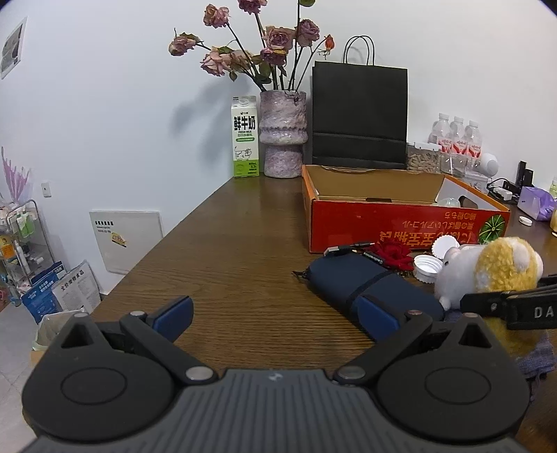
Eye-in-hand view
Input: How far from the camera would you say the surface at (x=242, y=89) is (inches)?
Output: The depth is 28 inches.
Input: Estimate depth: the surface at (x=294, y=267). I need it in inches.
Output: The surface at (x=294, y=267) sits about 12 inches away.
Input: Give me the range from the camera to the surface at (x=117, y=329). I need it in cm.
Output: Somewhere near 8 centimeters.
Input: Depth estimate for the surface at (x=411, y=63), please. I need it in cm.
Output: The depth is 59 centimeters.
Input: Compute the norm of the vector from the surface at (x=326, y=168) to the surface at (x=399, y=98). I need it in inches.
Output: Roughly 13 inches.
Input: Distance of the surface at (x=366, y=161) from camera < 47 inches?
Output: Yes
